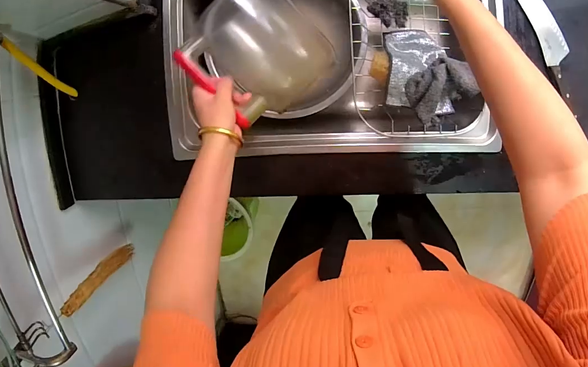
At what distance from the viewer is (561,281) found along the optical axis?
0.592 feet

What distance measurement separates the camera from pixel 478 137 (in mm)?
519

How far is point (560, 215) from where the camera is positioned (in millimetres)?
209

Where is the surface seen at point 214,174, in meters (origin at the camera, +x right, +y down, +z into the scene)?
(-0.099, -0.012, 0.419)

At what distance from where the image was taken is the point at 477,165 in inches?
21.01

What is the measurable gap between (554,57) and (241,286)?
4.827ft

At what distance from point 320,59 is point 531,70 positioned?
1.247ft

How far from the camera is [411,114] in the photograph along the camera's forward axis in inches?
24.37

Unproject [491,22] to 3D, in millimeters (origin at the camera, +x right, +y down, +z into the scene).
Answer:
(193, -163, 272)

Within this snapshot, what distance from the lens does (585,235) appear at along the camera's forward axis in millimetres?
178

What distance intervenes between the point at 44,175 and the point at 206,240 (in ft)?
1.402

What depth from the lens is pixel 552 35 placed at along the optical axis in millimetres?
438

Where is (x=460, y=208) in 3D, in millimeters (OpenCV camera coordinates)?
(693, 101, 1311)

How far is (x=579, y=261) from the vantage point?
0.172m

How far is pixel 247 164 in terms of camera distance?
71.0 centimetres

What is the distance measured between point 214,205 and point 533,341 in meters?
0.365
